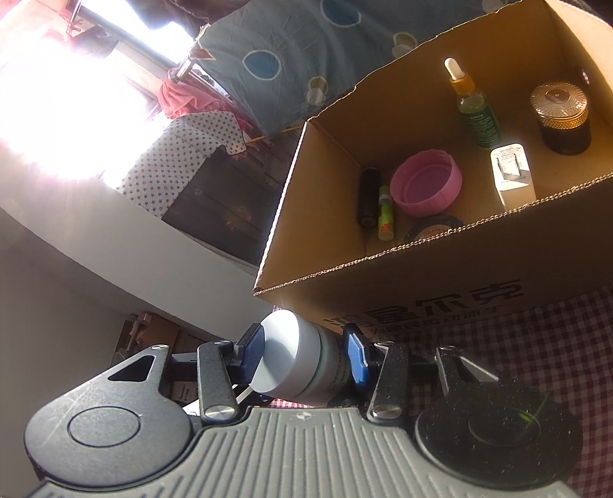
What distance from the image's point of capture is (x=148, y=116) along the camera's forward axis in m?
1.513

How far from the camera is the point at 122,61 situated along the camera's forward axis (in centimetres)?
131.6

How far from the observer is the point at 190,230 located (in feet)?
3.326

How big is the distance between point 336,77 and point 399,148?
1285mm

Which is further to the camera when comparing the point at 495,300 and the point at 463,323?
the point at 463,323

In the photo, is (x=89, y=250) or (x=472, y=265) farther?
(x=89, y=250)

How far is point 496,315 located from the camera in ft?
0.505

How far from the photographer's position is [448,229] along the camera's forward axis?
0.200 m

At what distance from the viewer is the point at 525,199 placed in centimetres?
13.6

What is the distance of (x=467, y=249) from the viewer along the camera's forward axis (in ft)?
0.334

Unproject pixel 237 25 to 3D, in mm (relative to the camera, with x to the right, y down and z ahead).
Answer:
(-340, -1202, 1058)

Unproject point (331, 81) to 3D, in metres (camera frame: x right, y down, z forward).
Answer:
(0.141, -0.942, 1.284)

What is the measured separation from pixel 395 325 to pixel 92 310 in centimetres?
135.1

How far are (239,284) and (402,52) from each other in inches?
51.10

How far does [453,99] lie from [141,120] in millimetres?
1948

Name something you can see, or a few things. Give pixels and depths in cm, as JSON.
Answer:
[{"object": "box", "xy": [441, 291], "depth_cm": 13.6}]

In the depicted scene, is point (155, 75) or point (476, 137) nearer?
point (476, 137)

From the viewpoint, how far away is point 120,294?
0.793 metres
